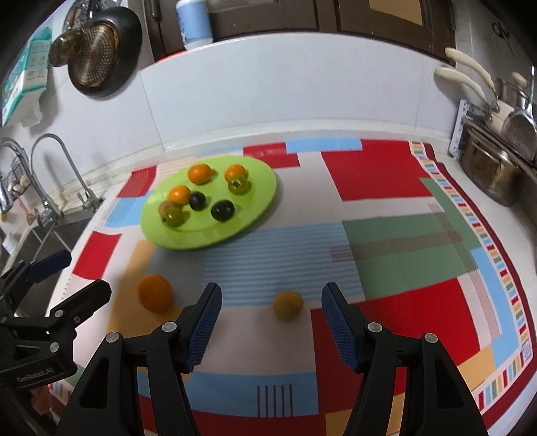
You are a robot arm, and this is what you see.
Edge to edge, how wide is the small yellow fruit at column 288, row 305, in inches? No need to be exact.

About 1 in.

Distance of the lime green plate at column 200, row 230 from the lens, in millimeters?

That's 257 mm.

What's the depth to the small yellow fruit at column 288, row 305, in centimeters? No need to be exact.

The depth is 16 cm.

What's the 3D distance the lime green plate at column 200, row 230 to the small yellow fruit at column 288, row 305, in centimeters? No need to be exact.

roughly 15 cm

